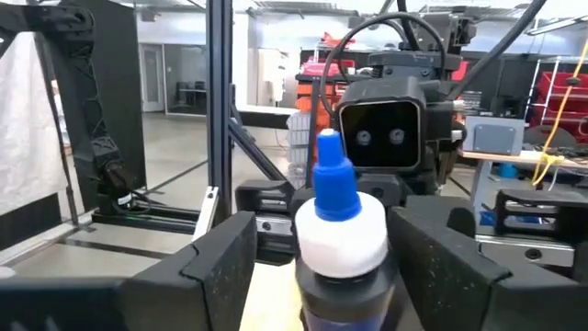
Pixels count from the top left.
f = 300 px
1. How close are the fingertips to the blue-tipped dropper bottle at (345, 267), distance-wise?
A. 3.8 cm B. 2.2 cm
B
